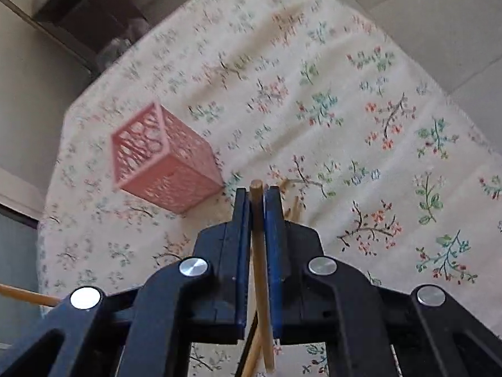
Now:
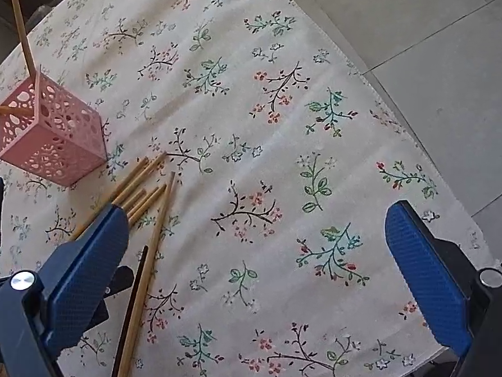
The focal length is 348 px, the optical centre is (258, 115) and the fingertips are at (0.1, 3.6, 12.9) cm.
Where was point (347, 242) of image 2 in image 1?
[458, 247]
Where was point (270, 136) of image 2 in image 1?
[386, 160]
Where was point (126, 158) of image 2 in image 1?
[244, 186]
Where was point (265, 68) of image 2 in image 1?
[374, 100]
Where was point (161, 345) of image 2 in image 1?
[286, 356]
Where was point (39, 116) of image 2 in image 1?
[167, 145]
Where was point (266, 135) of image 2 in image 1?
[382, 160]
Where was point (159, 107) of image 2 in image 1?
[275, 138]
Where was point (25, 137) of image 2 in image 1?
[152, 166]
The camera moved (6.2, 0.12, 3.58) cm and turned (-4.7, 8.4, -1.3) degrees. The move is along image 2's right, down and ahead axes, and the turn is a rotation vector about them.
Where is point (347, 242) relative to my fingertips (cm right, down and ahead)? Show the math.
In image 1: (458, 247)
Lens distortion: too large to triangulate
Depth ≈ 22.6 cm
Right of the camera ≈ 6.3 cm
Down from the camera ≈ 8.9 cm
From the fingertips = (right, down, depth) - fingertips = (6.3, 8.9, 22.6) - (0.1, 3.6, 12.9) = (6.2, 5.3, 9.7) cm
Would closing now pinch that exact spot? no
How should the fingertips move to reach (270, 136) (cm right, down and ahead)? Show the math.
In image 1: (386, 160)
Lens distortion: too large to triangulate
Depth ≈ 28.4 cm
Right of the camera = (x - centre x) · depth / focal length = (270 - 258) · 28.4 / 348 = 1.0 cm
Down from the camera = (y - centre y) · depth / focal length = (136 - 115) · 28.4 / 348 = 1.7 cm
From the fingertips = (right, down, depth) - fingertips = (1.0, 1.7, 28.4) - (0.1, 3.6, 12.9) = (0.9, -1.9, 15.5) cm
Would closing now pinch that exact spot? no
